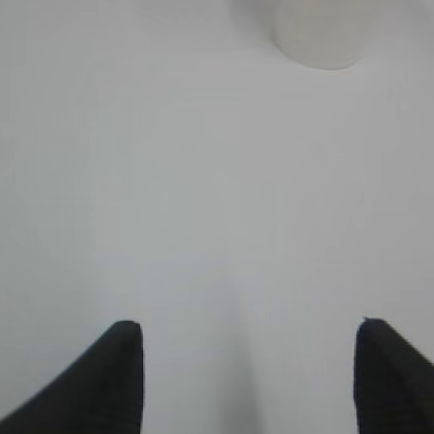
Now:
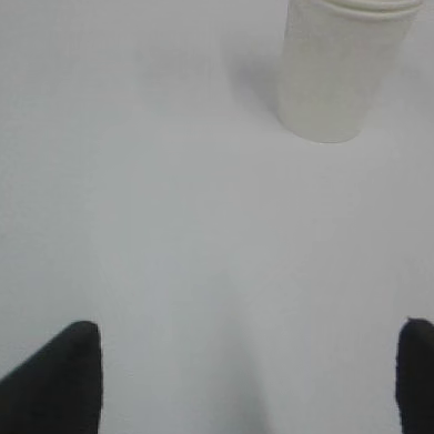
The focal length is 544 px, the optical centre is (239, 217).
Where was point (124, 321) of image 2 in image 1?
[122, 229]
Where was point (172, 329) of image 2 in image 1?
[168, 237]
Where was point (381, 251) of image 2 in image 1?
[374, 173]
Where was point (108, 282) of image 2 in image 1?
[105, 193]
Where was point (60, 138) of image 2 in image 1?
[56, 57]
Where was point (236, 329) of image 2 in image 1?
[231, 239]
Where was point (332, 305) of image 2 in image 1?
[324, 221]
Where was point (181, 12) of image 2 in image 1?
out of view
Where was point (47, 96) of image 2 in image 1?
[43, 15]
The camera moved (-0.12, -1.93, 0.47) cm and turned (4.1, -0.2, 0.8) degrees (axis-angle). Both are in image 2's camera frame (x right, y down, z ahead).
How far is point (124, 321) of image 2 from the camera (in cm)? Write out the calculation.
Same point in image 1: (122, 229)
Lens distortion: small
Corrected for the turn = (122, 229) rotated by (-4.1, 0.2, -0.8) degrees = (124, 270)
Parallax in y = 270 - 321 = -51 px
Pixels from centre = 270 - 217 = 53 px
Depth = (focal length * move down - pixels from centre * move ahead) / parallax = (544 * (-1.93) - 53 * 0.47) / (-51) = (-1049.92 - 24.91) / (-51) = -1074.83 / (-51) = 21.1 cm
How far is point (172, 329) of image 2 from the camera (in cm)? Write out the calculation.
Same point in image 1: (168, 237)
Lens distortion: small
Corrected for the turn = (168, 237) rotated by (-4.1, 0.2, -0.8) degrees = (170, 277)
Parallax in y = 277 - 329 = -52 px
Pixels from centre = 277 - 217 = 60 px
Depth = (focal length * move down - pixels from centre * move ahead) / parallax = (544 * (-1.93) - 60 * 0.47) / (-52) = (-1049.92 - 28.2) / (-52) = -1078.12 / (-52) = 20.7 cm
